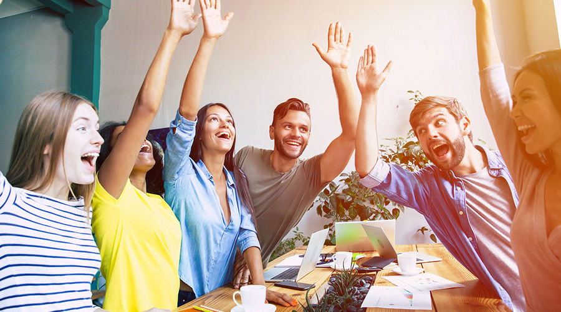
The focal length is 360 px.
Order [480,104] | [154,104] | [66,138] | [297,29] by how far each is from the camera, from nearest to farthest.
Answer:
[66,138] → [154,104] → [480,104] → [297,29]

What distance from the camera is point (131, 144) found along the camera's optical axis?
1.23m

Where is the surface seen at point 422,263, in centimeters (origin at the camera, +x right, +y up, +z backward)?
(66, -50, -169)

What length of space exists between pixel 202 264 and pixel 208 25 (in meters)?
1.04

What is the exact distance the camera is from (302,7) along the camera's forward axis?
79.0 inches

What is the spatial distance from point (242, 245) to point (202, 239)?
0.59ft

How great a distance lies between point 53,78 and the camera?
1605 mm

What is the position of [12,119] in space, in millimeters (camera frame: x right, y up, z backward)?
(-919, 125, -1244)

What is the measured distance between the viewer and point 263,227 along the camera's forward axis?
1.88 meters

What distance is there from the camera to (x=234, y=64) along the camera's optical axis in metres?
2.08

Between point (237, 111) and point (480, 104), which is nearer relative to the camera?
point (480, 104)

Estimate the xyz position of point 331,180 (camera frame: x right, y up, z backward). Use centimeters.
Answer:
(26, -13, -189)

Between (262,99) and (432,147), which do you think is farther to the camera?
(262,99)

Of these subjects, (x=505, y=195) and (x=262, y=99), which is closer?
(x=505, y=195)

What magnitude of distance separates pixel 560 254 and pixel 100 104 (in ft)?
6.37

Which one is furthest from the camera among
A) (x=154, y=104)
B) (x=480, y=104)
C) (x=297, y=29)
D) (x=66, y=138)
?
(x=297, y=29)

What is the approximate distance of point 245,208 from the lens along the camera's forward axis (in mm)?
1779

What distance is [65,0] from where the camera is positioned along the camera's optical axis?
1.77 metres

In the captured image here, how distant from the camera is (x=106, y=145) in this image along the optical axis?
1385 mm

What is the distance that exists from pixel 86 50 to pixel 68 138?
0.97m

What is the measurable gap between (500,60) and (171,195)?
1.34 metres

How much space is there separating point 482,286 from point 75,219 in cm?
138

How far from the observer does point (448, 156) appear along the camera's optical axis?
132 cm
